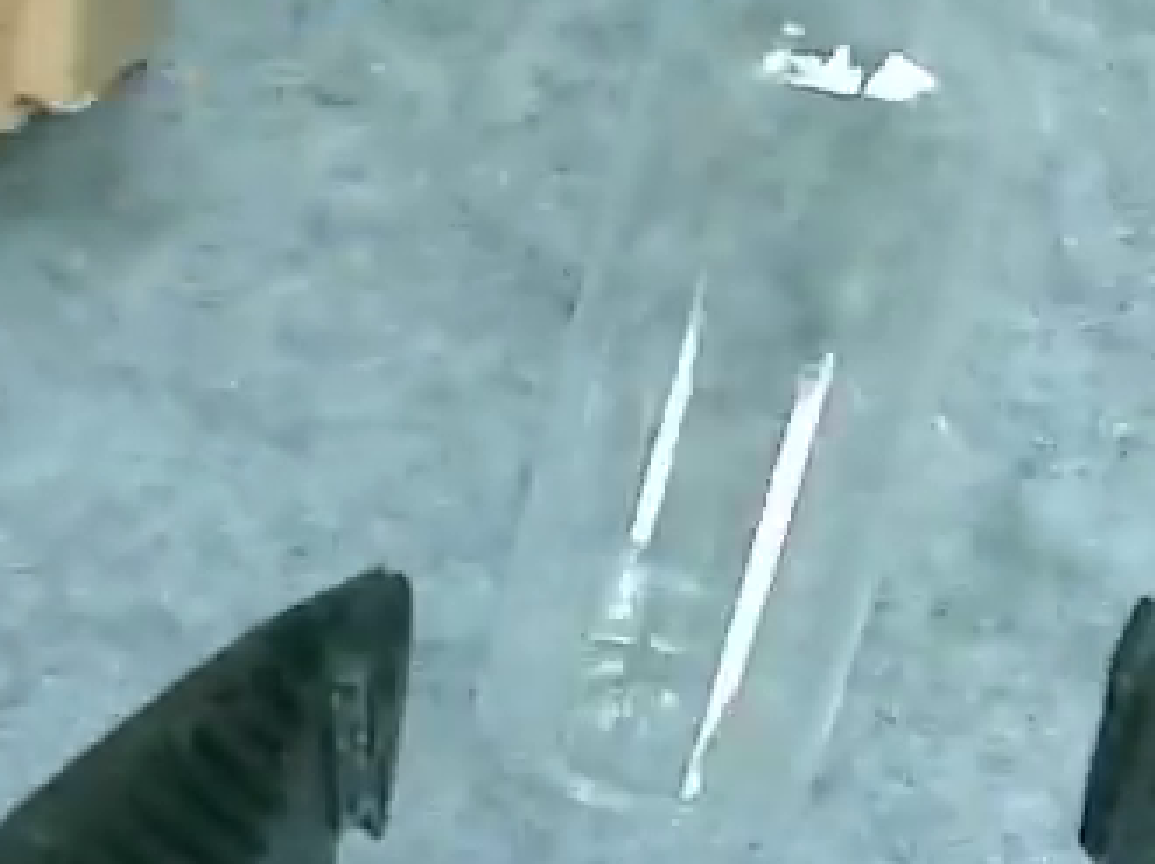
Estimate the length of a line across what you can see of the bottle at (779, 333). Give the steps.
Real span ~ 4.6 cm
Endpoints: (584, 278), (934, 378)
Span in the image = sqrt((934 - 584)**2 + (378 - 278)**2) = 364 px
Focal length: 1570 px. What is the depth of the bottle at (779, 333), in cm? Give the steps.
Depth = focal length * real span / span in the image = 1570 * 4.6 / 364 = 19.8 cm
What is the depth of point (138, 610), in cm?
20.9
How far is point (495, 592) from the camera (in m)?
0.209
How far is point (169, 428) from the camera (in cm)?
20.1
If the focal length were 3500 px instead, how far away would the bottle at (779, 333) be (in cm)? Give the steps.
Depth = focal length * real span / span in the image = 3500 * 4.6 / 364 = 44.2 cm
